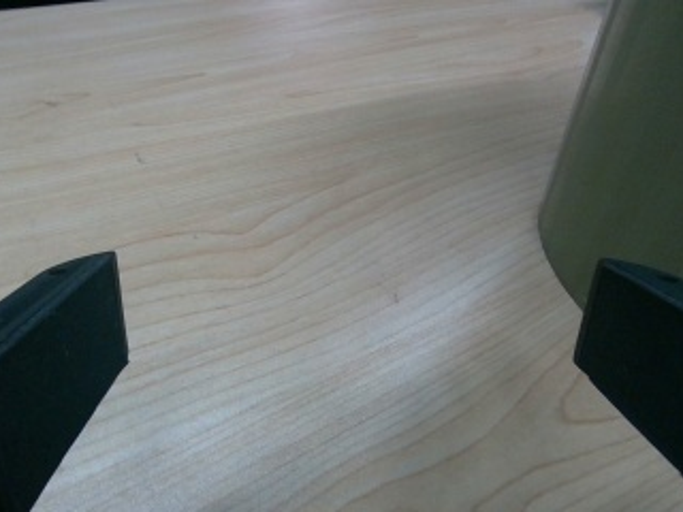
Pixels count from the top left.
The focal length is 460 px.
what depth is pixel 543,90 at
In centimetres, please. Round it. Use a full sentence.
The camera sees pixel 543,90 at a depth of 30 cm.
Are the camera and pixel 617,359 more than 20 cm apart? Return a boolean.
false
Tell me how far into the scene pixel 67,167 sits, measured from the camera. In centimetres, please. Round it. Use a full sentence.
From the viewpoint of this photo, pixel 67,167 is 21 cm away.
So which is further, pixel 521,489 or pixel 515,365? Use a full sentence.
Ranking pixel 521,489 and pixel 515,365 by depth, the farther comes out as pixel 515,365.
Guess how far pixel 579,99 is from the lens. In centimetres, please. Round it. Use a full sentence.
The scene depth at pixel 579,99 is 17 cm.
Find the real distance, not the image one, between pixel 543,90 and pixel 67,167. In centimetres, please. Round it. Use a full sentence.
The 3D distance between pixel 543,90 and pixel 67,167 comes to 28 cm.
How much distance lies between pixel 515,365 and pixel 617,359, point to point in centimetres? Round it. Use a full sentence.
A string stretched from pixel 515,365 to pixel 617,359 would measure 7 cm.
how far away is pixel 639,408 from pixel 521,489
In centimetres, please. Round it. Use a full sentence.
Pixel 639,408 lies at a distance from pixel 521,489 of about 5 cm.
